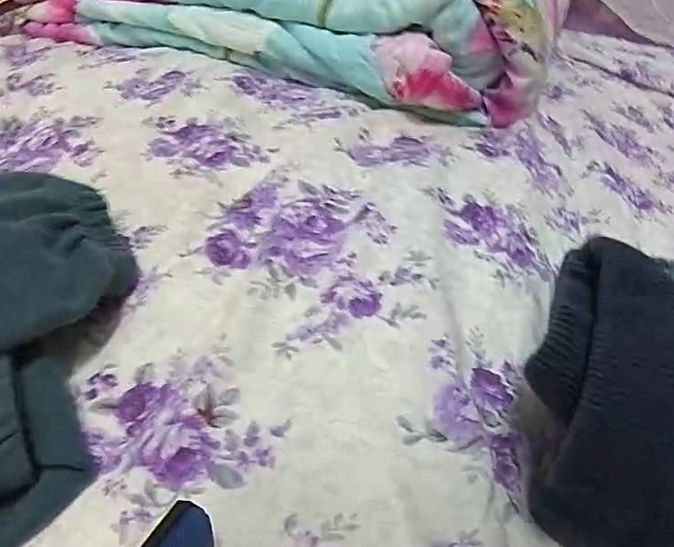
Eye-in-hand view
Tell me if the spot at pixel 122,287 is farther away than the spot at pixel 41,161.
No
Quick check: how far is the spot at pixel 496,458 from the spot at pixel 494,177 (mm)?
The distance is about 158 mm.
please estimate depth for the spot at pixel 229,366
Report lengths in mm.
About 159 mm.
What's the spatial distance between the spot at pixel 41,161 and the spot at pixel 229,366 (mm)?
Somewhere around 160 mm.
